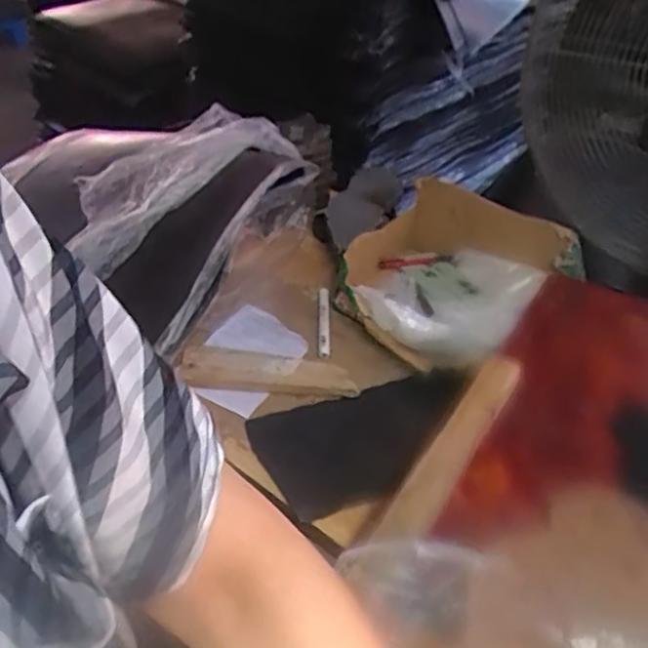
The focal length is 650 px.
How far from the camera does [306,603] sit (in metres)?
0.276

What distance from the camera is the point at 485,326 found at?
88.9 centimetres

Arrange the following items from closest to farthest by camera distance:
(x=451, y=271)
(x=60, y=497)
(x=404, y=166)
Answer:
(x=60, y=497), (x=451, y=271), (x=404, y=166)

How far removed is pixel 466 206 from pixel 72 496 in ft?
2.981

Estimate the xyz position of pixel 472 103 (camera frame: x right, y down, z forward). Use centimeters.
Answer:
(35.8, -53.0, 155.6)

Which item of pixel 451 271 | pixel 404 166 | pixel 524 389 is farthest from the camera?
pixel 404 166

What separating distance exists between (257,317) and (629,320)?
510 millimetres

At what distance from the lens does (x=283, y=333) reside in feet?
3.109

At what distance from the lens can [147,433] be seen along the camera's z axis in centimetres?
24.6

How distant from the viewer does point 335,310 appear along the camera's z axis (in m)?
0.999

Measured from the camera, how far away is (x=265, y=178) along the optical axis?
0.951 meters

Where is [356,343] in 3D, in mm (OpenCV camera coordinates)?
(49, 29, 970)

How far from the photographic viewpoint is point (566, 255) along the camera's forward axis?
0.938 metres

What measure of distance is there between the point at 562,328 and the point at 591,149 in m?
0.517

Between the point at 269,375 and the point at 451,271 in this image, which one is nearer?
the point at 269,375

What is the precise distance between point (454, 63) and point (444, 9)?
0.119 meters

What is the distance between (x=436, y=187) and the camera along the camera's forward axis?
3.442 ft

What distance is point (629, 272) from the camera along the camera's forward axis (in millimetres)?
1199

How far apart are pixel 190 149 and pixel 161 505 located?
835mm

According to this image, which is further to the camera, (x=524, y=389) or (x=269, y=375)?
(x=269, y=375)

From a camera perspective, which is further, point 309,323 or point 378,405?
point 309,323

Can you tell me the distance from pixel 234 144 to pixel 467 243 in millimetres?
415

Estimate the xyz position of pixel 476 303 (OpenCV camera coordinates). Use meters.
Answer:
(0.230, -0.030, 0.976)
